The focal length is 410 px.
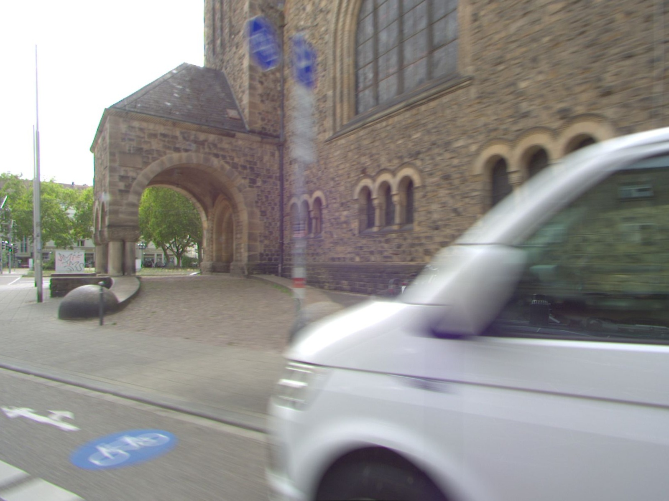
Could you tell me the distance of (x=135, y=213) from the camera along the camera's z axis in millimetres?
16430

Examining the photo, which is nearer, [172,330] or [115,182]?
[172,330]

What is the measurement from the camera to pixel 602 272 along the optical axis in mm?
1237

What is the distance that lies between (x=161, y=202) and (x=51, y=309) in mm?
56198

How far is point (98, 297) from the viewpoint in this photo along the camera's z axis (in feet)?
34.1

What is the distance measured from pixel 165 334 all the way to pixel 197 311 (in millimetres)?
2406

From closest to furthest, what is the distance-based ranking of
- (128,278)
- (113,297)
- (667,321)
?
(667,321)
(113,297)
(128,278)

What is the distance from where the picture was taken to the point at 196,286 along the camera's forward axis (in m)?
15.3

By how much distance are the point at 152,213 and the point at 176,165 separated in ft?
177

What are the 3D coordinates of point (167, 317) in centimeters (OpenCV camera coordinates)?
(-397, 153, 1002)

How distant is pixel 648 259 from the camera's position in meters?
1.17

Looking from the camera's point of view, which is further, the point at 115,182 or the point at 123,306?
the point at 115,182

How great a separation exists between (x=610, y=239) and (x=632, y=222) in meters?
0.09

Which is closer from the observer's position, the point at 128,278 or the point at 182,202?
the point at 128,278

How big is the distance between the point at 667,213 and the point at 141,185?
17.7 meters

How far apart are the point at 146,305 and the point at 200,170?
31.9 feet

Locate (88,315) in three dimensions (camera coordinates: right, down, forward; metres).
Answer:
(-5.87, 1.49, 10.17)

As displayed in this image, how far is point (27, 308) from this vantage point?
470 inches

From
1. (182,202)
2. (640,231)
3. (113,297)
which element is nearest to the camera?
(640,231)

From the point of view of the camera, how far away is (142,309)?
11.1 meters

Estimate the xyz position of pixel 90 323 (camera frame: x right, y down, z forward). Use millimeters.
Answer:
(-5476, 1594, 9585)

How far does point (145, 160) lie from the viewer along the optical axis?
16.6m

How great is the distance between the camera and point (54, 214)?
80.3 meters
